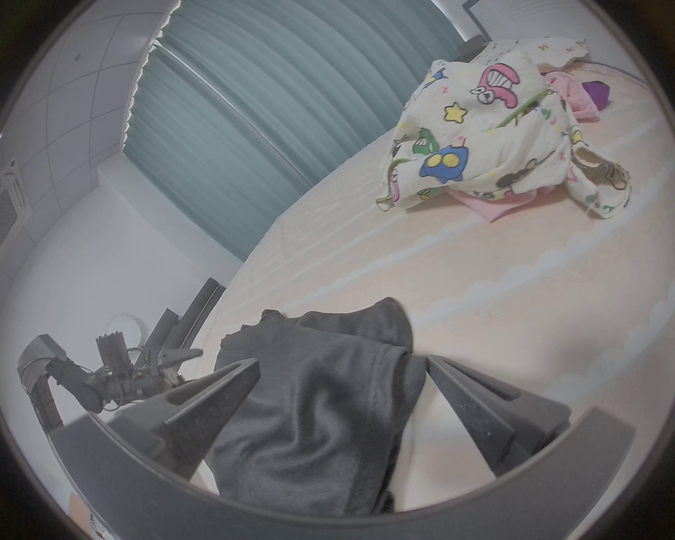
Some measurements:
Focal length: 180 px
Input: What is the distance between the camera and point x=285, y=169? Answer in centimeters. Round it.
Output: 149 cm
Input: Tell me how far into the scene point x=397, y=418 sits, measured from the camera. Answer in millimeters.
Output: 84 mm
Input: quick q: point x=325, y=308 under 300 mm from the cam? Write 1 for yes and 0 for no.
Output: 1
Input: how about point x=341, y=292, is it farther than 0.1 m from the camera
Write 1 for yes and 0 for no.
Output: 1
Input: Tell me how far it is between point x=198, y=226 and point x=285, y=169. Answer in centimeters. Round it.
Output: 159 cm
